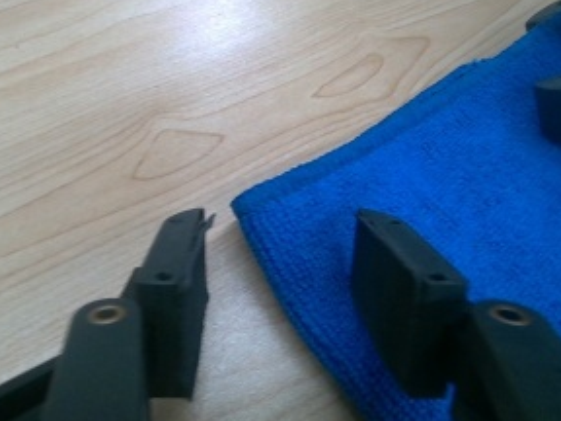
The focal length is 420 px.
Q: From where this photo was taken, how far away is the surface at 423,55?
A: Around 17.1 centimeters.
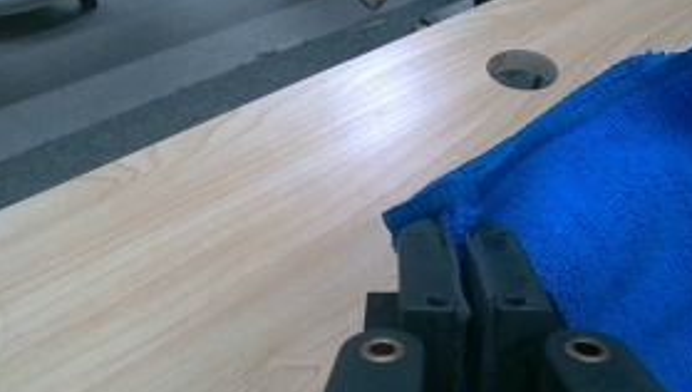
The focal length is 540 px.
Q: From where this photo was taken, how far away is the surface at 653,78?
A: Around 13.6 centimeters.
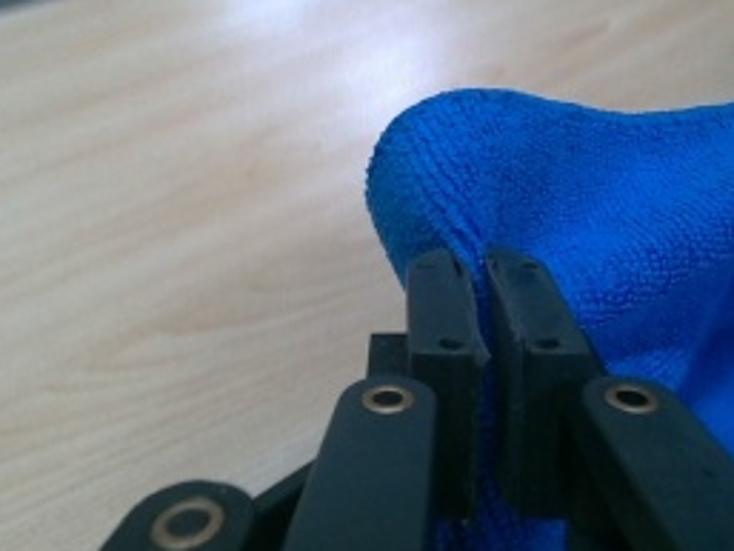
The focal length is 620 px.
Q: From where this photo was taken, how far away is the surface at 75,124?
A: Around 26.6 centimeters.
